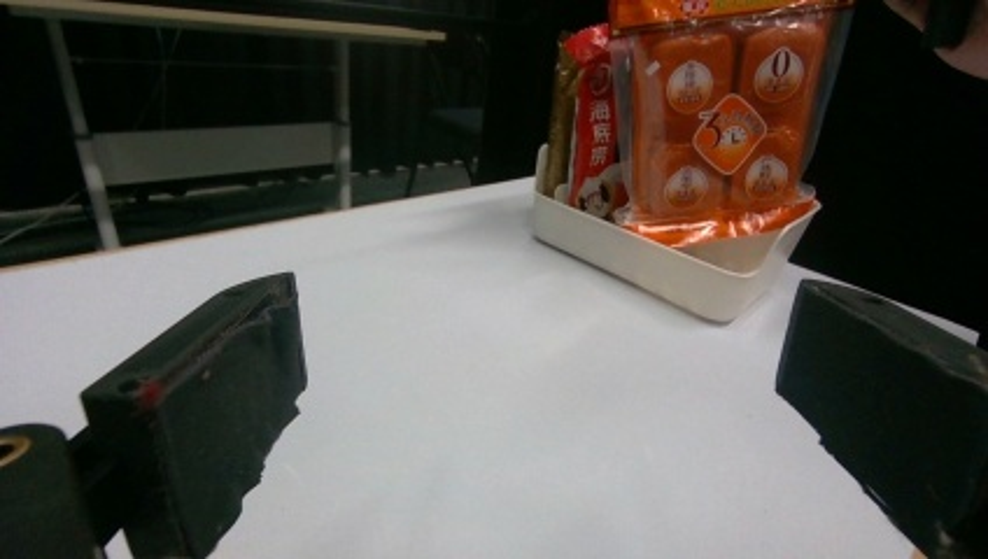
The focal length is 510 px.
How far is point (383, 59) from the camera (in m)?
2.282
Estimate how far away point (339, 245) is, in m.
0.455
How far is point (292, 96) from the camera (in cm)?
193.0
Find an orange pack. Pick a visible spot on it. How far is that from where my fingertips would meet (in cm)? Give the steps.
Where the fingertips would meet: at (537, 313), depth ≈ 11.4 cm
Orange pack: at (725, 61), depth ≈ 38.7 cm
Forward = object depth − fingertip depth = 38.7 − 11.4 = 27.3 cm
Right of the fingertips ≈ 16.9 cm
Down from the fingertips ≈ -17.6 cm
Distance = √(forward² + right² + down²) = √(27.3² + 16.9² + (-17.6)²) = 36.6 cm
